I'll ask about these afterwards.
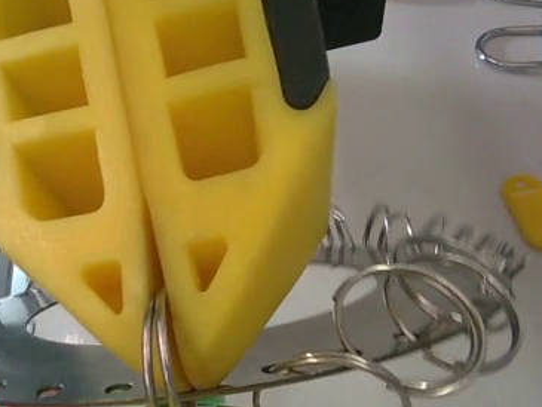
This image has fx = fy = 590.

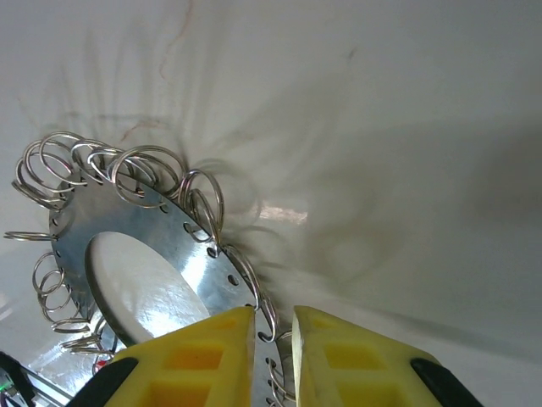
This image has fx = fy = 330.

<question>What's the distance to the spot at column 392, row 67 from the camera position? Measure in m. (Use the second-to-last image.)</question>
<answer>approx. 0.389m</answer>
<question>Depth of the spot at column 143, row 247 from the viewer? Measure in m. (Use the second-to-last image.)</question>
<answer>approx. 0.070m</answer>
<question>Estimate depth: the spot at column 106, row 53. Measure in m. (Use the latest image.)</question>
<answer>approx. 0.104m</answer>
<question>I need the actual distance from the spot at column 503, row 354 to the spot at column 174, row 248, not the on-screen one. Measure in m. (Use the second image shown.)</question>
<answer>approx. 0.103m</answer>
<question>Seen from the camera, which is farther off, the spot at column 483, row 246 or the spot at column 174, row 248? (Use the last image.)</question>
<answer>the spot at column 174, row 248</answer>
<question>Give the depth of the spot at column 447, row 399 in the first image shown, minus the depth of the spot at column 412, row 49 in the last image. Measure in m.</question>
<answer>0.204m</answer>
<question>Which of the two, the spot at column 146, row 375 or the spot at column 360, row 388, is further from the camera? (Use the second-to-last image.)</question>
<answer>the spot at column 360, row 388</answer>
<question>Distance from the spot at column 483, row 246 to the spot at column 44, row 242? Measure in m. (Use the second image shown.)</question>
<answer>approx. 0.208m</answer>
